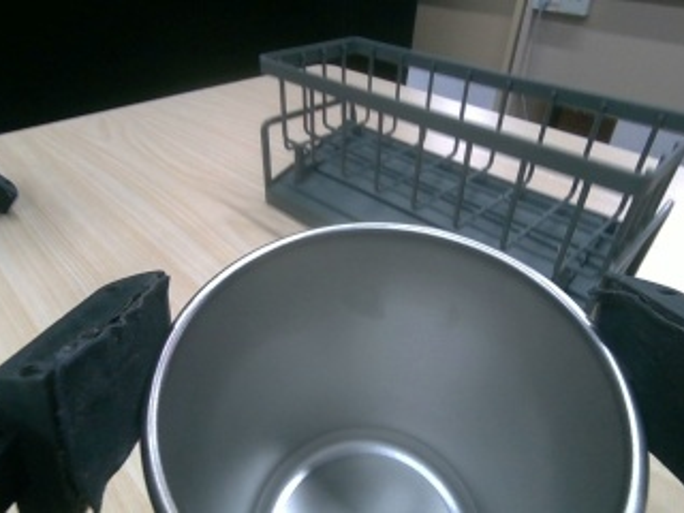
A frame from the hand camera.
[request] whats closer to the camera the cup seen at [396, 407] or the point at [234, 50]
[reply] The closer one is the cup seen at [396, 407].
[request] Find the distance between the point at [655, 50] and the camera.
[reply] It's 138.6 cm away.
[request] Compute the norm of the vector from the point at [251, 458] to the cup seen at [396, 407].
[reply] Roughly 3.7 cm.
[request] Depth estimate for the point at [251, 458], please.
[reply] About 9.8 cm from the camera.
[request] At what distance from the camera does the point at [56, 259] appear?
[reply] Its depth is about 28.8 cm.
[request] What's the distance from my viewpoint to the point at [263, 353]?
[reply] Its depth is about 9.9 cm.
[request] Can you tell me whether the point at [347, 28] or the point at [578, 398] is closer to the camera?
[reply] That would be the point at [578, 398].
